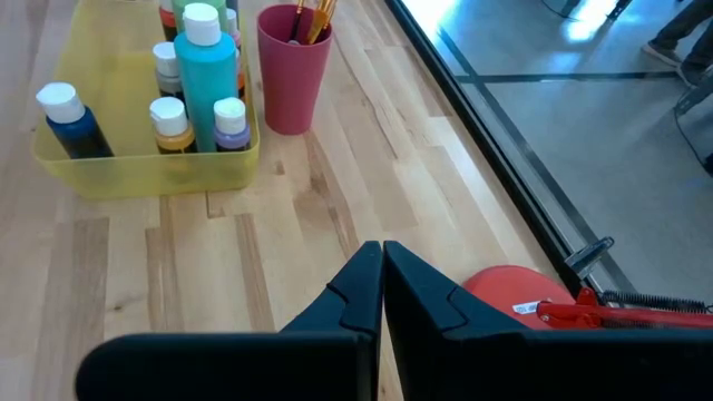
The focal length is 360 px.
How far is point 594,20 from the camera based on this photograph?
2.978m

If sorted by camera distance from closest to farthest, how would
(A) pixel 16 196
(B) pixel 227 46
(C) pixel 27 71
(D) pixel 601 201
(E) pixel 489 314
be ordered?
(E) pixel 489 314, (B) pixel 227 46, (A) pixel 16 196, (C) pixel 27 71, (D) pixel 601 201

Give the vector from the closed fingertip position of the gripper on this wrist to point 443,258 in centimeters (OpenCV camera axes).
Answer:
(8.6, 4.8, 28.3)

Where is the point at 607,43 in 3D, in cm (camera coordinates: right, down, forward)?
(195.4, -118.0, 277.1)

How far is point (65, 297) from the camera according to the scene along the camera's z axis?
297 mm

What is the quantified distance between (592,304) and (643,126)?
2.567m

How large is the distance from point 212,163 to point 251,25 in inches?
13.11

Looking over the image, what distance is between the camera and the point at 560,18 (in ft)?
9.426

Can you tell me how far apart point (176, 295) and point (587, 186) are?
6.546 ft

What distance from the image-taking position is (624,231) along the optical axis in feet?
5.523

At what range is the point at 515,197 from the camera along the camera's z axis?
456 millimetres

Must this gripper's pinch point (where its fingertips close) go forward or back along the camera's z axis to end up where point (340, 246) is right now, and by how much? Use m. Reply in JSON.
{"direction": "forward", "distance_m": 0.266}

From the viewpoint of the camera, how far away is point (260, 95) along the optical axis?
482mm

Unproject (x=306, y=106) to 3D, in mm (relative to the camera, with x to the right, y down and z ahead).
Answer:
(-55, -104, 417)

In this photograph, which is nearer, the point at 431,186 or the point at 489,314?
the point at 489,314

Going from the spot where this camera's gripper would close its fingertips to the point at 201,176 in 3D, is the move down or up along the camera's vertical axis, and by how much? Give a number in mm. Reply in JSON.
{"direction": "up", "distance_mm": 38}

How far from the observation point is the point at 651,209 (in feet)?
5.912

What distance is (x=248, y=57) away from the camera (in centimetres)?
52.2

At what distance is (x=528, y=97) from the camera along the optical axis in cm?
214.4

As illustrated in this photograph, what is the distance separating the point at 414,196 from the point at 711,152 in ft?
8.928

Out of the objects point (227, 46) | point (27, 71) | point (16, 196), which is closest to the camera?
point (227, 46)

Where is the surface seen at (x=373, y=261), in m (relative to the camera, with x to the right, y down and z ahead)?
(0.005, 0.016, 0.090)

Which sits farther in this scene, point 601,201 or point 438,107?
point 601,201

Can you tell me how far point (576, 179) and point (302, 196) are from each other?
1.840 metres

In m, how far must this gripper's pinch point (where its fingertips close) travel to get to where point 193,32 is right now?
0.270

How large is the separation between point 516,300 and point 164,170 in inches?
13.89

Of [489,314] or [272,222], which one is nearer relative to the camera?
[489,314]
